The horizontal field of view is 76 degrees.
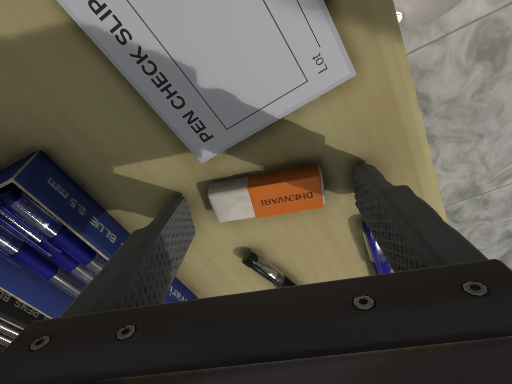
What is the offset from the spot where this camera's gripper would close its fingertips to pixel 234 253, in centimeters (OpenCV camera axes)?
(-2.2, 3.6, 3.7)

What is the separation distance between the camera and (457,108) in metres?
0.952

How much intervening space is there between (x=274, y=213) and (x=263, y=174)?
0.90 inches

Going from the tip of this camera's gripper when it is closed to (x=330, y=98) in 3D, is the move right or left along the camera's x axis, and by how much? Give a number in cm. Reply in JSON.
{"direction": "right", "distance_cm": 2.7}

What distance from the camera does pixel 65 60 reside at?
0.143m

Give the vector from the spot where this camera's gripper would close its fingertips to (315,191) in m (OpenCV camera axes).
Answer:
(0.024, -0.005, -0.011)

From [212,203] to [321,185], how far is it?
0.059 metres

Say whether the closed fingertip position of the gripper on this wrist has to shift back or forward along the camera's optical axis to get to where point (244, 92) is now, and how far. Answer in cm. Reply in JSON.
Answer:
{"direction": "back", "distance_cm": 3.8}

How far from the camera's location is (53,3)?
12.9 cm

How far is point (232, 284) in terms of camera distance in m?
0.244

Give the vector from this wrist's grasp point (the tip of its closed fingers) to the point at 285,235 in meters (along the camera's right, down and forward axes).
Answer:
(0.011, 0.023, 0.027)

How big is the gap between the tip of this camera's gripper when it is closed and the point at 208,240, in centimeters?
5.5

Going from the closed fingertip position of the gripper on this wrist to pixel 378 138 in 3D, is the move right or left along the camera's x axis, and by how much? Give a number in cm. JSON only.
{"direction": "right", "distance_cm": 5.5}

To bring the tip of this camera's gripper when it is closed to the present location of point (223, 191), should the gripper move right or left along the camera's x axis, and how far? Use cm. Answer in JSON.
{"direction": "left", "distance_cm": 2.5}

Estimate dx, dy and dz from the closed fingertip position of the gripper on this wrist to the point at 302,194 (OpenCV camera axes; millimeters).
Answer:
(17, -4, -10)

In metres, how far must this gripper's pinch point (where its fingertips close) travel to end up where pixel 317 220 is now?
0.037

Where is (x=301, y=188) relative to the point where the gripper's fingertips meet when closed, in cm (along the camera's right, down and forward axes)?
(1.6, -0.7, -1.2)

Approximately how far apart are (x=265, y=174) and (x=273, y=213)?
0.023 m

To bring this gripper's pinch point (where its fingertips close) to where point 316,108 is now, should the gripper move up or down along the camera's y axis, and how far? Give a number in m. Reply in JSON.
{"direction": "up", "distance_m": 0.045}

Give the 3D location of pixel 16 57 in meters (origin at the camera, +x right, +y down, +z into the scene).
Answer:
(-0.103, -0.058, 0.142)
